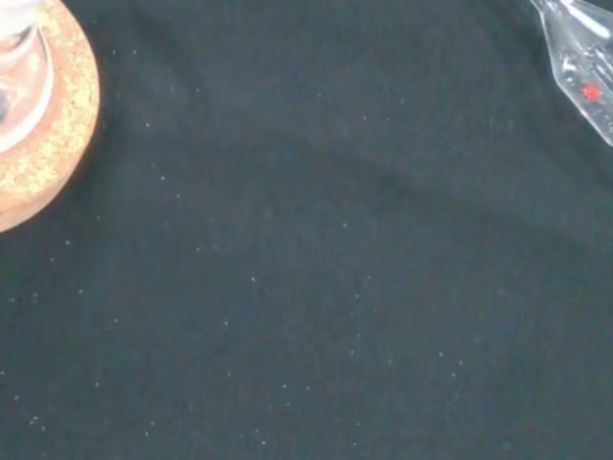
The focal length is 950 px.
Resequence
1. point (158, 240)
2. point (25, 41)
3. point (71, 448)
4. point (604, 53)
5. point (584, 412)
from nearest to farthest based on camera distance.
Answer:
point (25, 41) < point (71, 448) < point (158, 240) < point (584, 412) < point (604, 53)

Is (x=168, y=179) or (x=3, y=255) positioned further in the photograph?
(x=168, y=179)

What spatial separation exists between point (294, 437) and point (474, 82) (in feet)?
0.509

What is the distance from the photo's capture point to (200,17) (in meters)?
0.327

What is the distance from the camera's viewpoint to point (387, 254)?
0.334m

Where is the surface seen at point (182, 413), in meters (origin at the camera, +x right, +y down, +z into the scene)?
(-0.038, 0.056, 0.290)

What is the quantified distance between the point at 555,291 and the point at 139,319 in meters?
0.159

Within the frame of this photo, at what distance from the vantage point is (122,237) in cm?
29.6

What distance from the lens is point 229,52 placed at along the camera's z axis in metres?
0.328

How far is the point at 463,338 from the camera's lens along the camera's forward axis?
0.339 meters

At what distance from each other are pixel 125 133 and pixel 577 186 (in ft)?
0.590

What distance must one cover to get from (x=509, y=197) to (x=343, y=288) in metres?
0.081

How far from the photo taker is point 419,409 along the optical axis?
32.4 cm

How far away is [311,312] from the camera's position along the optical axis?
31.7cm

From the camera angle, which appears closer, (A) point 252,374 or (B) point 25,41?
(B) point 25,41

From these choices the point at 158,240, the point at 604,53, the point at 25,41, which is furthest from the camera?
the point at 604,53

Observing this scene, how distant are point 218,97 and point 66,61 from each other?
64 millimetres

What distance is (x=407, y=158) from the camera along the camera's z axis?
34.8cm

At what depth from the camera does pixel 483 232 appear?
13.92 inches

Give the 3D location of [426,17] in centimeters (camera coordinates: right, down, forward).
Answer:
(4.6, -8.2, 36.8)

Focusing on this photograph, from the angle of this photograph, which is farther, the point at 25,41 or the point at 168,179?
the point at 168,179

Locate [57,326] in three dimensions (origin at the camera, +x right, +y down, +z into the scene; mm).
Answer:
(-74, 28, 281)

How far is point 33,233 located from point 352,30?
0.464 feet
